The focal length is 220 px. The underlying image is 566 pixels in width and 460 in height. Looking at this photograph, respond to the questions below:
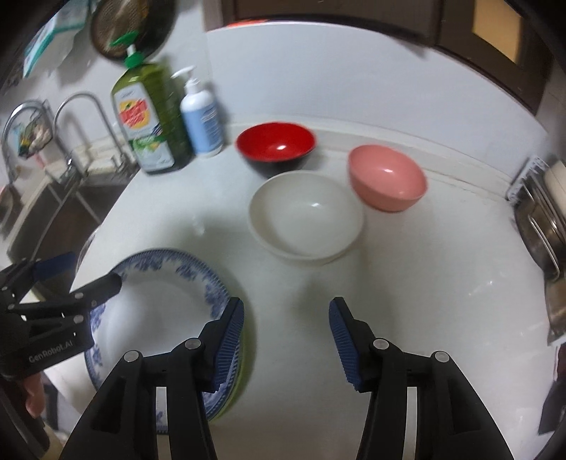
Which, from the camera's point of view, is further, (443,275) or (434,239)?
(434,239)

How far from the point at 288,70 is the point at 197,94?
150mm

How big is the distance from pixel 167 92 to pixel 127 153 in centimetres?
19.6

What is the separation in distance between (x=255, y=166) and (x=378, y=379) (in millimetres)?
273

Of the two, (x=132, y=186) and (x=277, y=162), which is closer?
(x=277, y=162)

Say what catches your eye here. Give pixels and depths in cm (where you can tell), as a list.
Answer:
- pink bowl (387, 180): 30.5 cm
- red-and-black bowl (276, 145): 33.1 cm
- metal rack (541, 226)
- white bowl (306, 216): 28.4 cm

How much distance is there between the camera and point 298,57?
246 millimetres

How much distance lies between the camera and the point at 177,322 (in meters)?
0.20

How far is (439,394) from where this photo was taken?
0.144ft

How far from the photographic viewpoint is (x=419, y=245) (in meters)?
0.26

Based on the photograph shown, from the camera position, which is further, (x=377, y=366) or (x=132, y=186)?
(x=132, y=186)

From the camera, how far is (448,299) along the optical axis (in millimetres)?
214

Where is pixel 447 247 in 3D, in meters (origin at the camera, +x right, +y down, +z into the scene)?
(0.236, 0.006, 0.256)

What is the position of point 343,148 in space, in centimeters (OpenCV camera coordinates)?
(10.4, -17.4, 36.5)

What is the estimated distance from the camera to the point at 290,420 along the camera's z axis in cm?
15.4

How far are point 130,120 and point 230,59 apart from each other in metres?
0.19

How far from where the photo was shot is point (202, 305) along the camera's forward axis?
201 millimetres

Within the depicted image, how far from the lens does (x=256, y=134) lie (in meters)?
0.32
